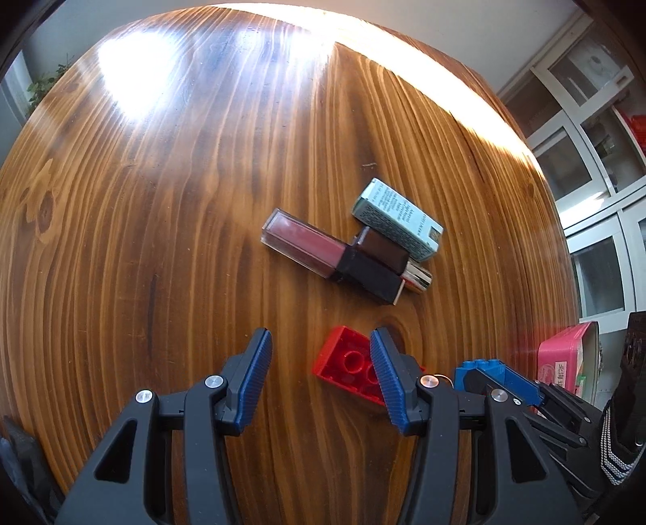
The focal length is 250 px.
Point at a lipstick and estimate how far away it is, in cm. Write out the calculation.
Position in the image: (337, 261)
Opposite edges: (264, 224), (400, 292)
Apparent span = √((400 − 264)² + (292 − 224)²) = 152 px
Actual span ≈ 9.1 cm
Distance from the camera = focal length × actual span ÷ apparent span = 250 × 9.1 ÷ 152 = 15.0 cm
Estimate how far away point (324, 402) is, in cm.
13.9
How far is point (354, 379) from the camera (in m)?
0.133
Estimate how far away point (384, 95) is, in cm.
23.4
